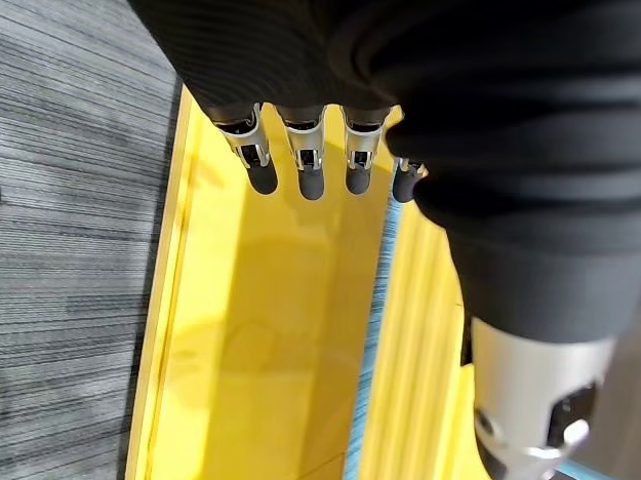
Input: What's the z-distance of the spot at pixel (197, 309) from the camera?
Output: Relative to the camera, the spot at pixel (197, 309) sits at a depth of 442 millimeters.
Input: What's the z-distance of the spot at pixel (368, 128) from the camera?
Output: Relative to the camera, the spot at pixel (368, 128) sits at a depth of 136 millimeters.
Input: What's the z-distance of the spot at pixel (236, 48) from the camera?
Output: Relative to the camera, the spot at pixel (236, 48) sits at a depth of 69 millimeters.
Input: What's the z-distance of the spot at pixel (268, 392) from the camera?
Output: Relative to the camera, the spot at pixel (268, 392) sits at a depth of 540 millimeters.
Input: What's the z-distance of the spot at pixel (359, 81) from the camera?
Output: Relative to the camera, the spot at pixel (359, 81) sits at a depth of 65 millimeters.
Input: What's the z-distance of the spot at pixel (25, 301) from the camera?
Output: Relative to the camera, the spot at pixel (25, 301) sits at a depth of 544 millimeters.
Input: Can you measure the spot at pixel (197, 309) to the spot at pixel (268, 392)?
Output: Between the spot at pixel (197, 309) and the spot at pixel (268, 392), the distance is 208 millimeters.
